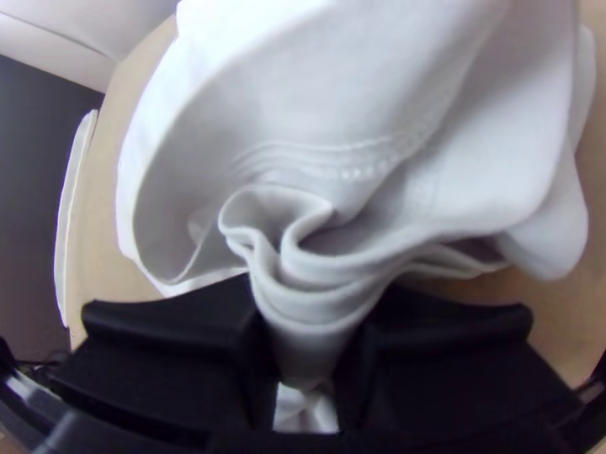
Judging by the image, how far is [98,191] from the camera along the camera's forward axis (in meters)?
0.306

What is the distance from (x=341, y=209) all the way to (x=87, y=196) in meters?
0.435

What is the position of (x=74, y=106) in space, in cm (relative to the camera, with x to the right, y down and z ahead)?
(-117.3, -56.4, 102.7)

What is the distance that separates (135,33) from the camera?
0.589 metres

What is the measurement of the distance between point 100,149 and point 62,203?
0.975ft

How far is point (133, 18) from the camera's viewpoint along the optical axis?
0.509 meters

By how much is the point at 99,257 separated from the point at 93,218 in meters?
0.064

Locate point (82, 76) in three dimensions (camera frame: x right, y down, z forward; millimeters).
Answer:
(-1065, -671, 927)

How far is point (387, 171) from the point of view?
7.7cm

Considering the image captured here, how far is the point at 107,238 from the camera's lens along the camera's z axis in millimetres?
265

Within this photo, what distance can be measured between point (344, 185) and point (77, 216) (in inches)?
20.28

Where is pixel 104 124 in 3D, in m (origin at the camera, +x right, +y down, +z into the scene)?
(-0.298, -0.142, 0.336)

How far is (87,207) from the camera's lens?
339 mm

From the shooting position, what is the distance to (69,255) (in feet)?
1.408

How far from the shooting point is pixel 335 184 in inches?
3.14

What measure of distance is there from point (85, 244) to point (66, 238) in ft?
0.737

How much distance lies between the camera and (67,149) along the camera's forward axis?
0.735 meters
